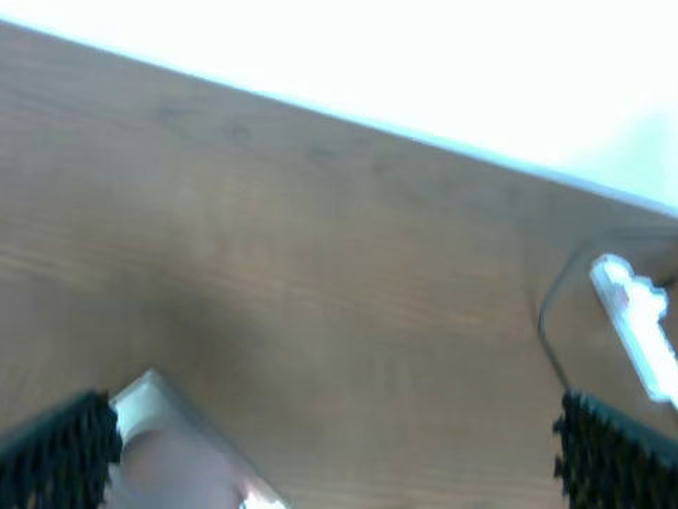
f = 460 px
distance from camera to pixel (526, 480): 18in
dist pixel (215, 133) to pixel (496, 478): 19in
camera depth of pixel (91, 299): 15in
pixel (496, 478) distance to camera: 17in
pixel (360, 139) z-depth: 27in
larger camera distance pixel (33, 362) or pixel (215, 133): pixel (215, 133)
